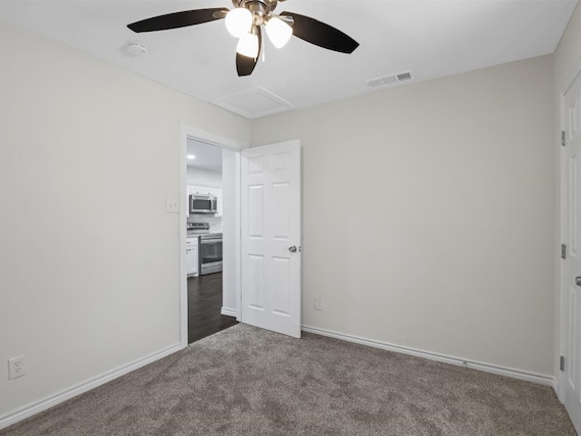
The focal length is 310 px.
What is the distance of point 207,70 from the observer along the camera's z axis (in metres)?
2.54

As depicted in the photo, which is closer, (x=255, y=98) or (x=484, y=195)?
(x=484, y=195)

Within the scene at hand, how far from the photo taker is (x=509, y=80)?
2403 millimetres

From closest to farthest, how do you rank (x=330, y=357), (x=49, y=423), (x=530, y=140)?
(x=49, y=423)
(x=530, y=140)
(x=330, y=357)

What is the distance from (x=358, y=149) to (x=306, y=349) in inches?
79.8

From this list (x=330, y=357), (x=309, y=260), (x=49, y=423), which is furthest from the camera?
(x=309, y=260)

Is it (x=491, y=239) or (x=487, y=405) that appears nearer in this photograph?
(x=487, y=405)

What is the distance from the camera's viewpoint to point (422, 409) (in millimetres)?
2007

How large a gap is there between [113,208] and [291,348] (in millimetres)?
2010

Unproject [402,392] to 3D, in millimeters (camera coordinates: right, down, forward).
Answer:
(808, 1256, 2200)

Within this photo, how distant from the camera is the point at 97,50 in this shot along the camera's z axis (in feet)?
7.34

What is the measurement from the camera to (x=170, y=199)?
9.39 ft

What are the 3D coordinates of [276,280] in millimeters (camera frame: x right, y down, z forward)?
(-158, 690, 3388)

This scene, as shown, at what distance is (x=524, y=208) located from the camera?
7.69 ft

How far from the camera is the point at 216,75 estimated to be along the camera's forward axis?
2608 millimetres

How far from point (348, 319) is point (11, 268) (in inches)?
108

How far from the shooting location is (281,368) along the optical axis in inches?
101

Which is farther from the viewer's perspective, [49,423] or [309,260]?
[309,260]

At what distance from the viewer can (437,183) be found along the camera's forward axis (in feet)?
8.80

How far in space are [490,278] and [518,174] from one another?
33.2 inches

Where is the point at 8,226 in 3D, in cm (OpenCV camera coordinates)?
(-175, 5, 189)

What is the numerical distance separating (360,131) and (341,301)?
69.0 inches

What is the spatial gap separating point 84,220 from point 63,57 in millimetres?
1148
